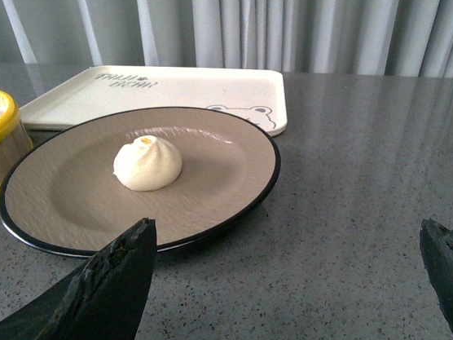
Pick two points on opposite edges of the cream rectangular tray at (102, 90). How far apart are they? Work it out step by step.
True size ≈ 38.7 cm
Edges: (40, 96), (285, 103)
Size in pixels = √((285 − 40)² + (103 − 96)²) = 245 px
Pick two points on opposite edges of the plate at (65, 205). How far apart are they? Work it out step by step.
True size ≈ 21.2 cm
Edges: (0, 192), (279, 169)
Size in pixels = √((279 − 0)² + (192 − 169)²) = 280 px
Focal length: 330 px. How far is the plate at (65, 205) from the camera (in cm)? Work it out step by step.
Depth = focal length × true size ÷ size in pixels = 330 × 21.2 ÷ 280 = 25.0 cm
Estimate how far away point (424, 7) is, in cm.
62.1
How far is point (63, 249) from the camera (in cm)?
19.3
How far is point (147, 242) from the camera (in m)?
0.091
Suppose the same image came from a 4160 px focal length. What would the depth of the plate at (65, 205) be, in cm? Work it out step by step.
Depth = focal length × true size ÷ size in pixels = 4160 × 21.2 ÷ 280 = 315.0 cm
